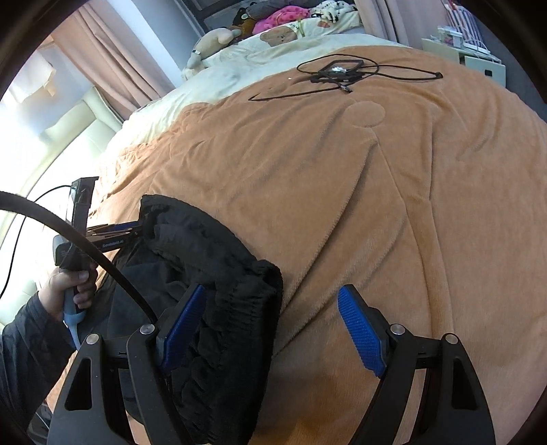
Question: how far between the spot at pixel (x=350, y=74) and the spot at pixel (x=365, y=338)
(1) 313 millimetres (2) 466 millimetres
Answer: 2

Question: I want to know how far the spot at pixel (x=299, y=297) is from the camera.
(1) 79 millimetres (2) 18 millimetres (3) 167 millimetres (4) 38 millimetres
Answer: 3

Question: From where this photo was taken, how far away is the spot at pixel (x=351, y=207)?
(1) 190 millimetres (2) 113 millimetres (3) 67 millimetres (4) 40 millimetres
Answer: 1

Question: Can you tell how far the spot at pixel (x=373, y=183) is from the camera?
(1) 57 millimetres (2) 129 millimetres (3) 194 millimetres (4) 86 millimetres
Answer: 3

